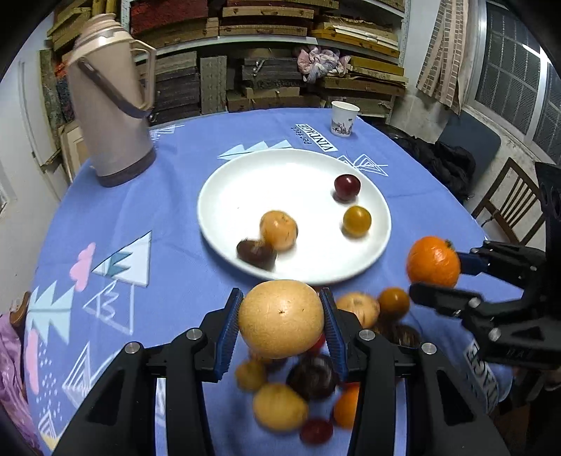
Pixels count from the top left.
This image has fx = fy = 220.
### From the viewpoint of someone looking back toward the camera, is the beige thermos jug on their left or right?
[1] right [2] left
[1] right

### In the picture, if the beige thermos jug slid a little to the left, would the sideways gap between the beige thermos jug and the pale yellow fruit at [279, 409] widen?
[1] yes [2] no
[1] yes

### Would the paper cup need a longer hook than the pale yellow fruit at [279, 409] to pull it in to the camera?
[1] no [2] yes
[2] yes

